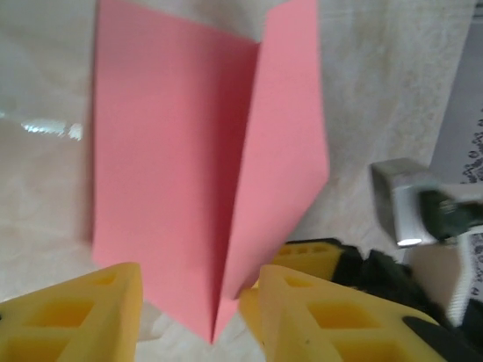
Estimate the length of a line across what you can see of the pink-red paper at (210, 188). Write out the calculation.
Physical size ≈ 17.0 cm
Opposite edges: (210, 340), (211, 28)
Size in the image = √((211 − 210)² + (340 − 28)²) = 312 px
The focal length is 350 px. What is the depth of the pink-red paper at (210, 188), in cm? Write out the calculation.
Distance from the camera = focal length × physical size ÷ size in the image = 350 × 17.0 ÷ 312 = 19.1 cm
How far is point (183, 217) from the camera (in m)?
0.181
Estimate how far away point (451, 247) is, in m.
0.164
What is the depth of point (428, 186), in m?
0.154
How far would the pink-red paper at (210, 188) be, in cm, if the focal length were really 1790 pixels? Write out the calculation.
Distance from the camera = focal length × physical size ÷ size in the image = 1790 × 17.0 ÷ 312 = 97.5 cm
